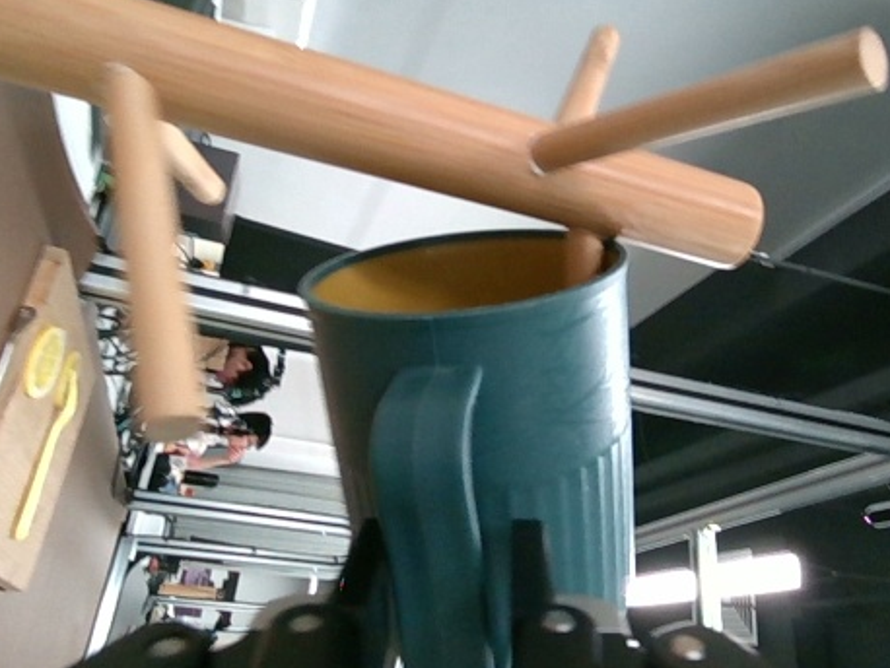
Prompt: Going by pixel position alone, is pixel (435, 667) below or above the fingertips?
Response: below

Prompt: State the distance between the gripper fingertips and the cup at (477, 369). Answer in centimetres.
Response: roughly 5.0 cm

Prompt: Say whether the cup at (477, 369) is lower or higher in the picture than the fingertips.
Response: higher

